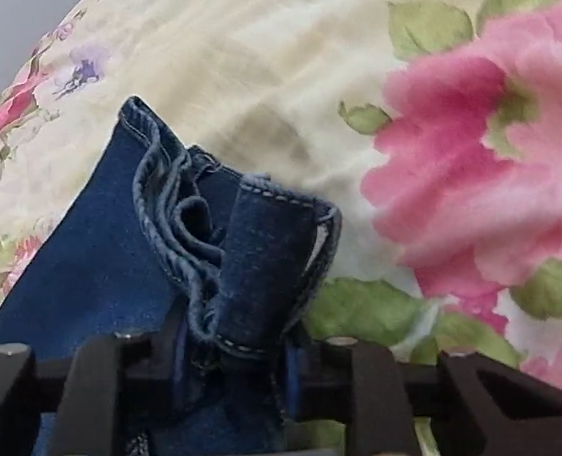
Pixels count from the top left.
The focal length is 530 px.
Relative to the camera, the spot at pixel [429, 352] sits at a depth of 173 millimetres.
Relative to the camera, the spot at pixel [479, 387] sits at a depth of 81 millimetres.
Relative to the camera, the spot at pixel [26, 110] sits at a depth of 596 millimetres.
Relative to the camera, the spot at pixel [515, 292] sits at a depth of 166 millimetres.
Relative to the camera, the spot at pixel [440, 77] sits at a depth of 209 millimetres.
